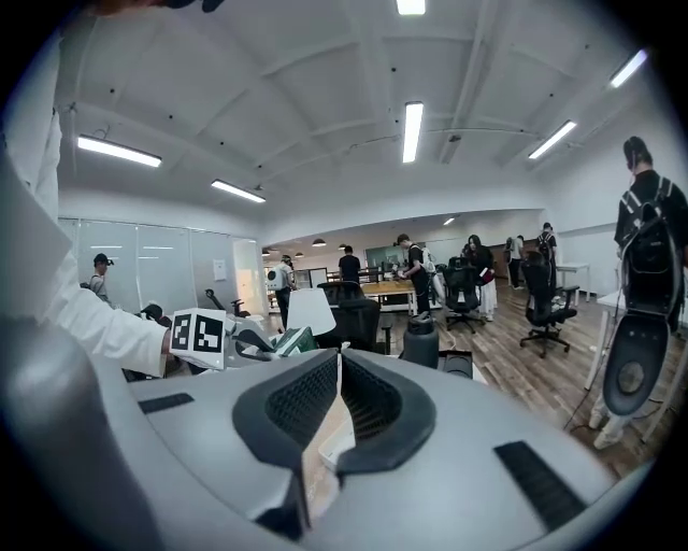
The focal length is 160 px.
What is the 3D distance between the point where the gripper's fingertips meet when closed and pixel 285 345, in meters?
0.300

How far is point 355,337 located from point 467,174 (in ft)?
13.977

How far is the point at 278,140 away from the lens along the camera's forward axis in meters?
2.477

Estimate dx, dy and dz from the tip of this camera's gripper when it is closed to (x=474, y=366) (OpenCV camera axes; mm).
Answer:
(524, 319, 369)

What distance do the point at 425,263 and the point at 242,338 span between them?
7.734ft

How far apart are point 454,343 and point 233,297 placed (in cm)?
449.8

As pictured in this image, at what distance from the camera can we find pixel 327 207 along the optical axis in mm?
3868

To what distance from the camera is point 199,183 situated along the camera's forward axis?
2.741 meters

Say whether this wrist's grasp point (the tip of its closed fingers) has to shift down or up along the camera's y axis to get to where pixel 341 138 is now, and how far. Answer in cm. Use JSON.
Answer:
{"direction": "up", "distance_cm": 263.7}

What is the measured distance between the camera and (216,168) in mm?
2547

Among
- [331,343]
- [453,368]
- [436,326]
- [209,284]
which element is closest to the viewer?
[453,368]

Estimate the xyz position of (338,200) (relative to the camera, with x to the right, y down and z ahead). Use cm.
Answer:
(-8.6, -170.6, 378.1)

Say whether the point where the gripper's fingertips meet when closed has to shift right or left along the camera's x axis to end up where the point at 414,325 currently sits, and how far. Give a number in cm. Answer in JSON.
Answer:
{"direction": "right", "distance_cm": 26.7}

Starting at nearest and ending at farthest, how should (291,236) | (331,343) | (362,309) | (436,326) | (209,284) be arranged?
1. (362,309)
2. (331,343)
3. (436,326)
4. (209,284)
5. (291,236)

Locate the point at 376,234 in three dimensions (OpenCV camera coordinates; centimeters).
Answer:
(118.2, -123.9, 534.1)

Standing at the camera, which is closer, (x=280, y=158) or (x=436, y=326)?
(x=436, y=326)

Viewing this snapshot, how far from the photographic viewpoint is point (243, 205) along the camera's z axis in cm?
401.3

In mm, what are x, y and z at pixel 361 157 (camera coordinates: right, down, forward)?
(453, -2547, 3227)

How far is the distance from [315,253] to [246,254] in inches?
87.71

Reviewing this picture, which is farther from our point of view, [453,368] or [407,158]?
[407,158]

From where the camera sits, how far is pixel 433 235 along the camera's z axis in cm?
540.3

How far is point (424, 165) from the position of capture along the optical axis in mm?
3148

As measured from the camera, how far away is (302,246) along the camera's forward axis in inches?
215.56

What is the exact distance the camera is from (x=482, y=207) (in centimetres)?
282.8

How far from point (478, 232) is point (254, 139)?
23.126 feet

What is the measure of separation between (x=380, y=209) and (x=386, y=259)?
213.7cm

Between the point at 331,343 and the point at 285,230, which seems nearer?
the point at 331,343
